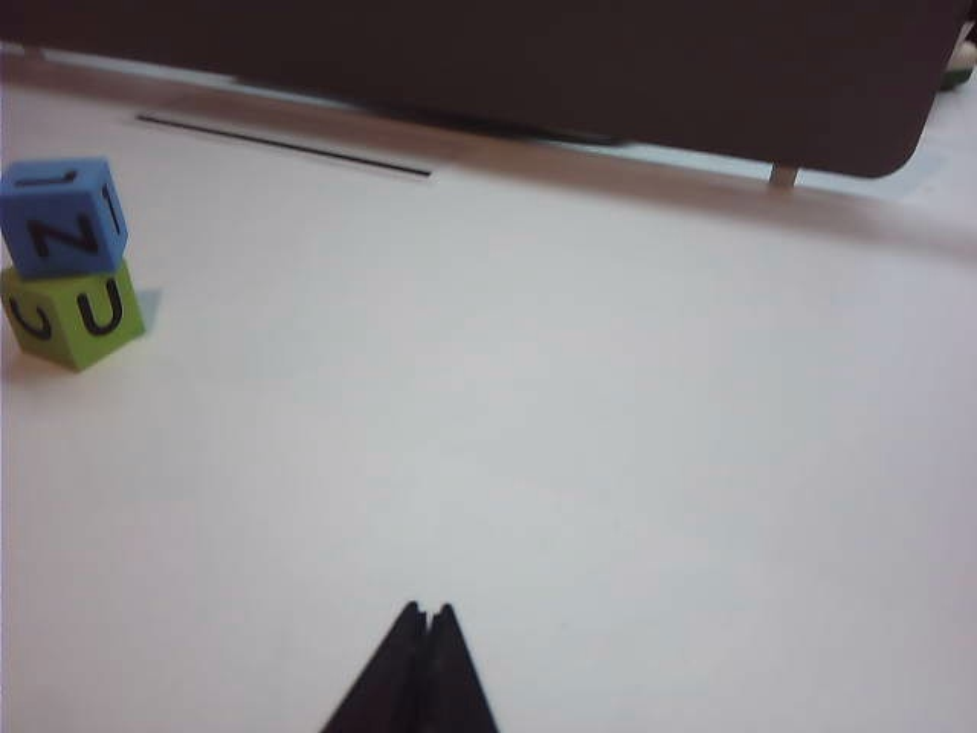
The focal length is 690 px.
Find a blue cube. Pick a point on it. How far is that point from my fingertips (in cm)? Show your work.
Where the fingertips would meet: pixel (432, 634), depth ~ 9.6 cm
Blue cube: pixel (63, 222), depth ~ 37.8 cm
Ahead = object depth - fingertip depth = 37.8 - 9.6 = 28.2 cm
Right of the fingertips ~ -22.6 cm
Down from the fingertips ~ -11.4 cm
Distance = sqrt(ahead**2 + right**2 + down**2) = sqrt(28.2**2 + (-22.6)**2 + (-11.4)**2) = 37.9 cm
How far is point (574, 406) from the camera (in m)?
0.397
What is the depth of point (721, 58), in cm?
62.8
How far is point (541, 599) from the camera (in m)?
0.294
